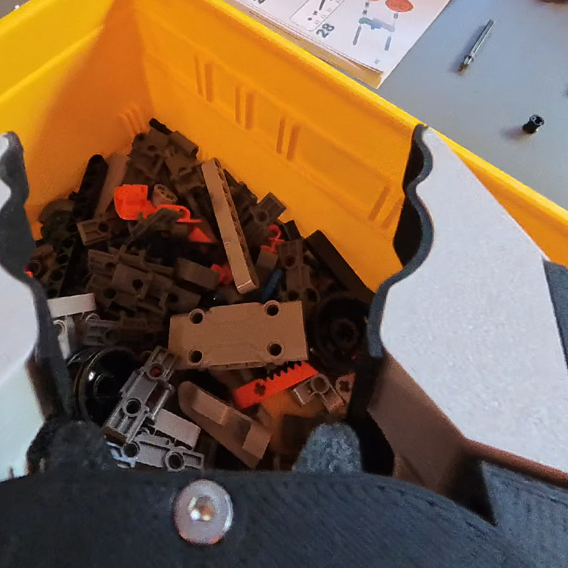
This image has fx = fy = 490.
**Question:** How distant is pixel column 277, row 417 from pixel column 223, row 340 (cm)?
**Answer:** 3.9cm

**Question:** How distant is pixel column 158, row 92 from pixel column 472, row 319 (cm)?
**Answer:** 20.1cm

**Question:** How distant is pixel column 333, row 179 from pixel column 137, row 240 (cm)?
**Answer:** 9.3cm

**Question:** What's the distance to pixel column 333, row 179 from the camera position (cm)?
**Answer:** 19.4cm

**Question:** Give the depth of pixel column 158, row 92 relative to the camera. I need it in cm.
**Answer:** 23.0cm

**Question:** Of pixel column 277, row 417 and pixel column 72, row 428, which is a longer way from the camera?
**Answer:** pixel column 277, row 417

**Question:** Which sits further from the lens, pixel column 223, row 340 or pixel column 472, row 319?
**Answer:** pixel column 223, row 340

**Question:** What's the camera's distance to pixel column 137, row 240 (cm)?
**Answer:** 22.1cm

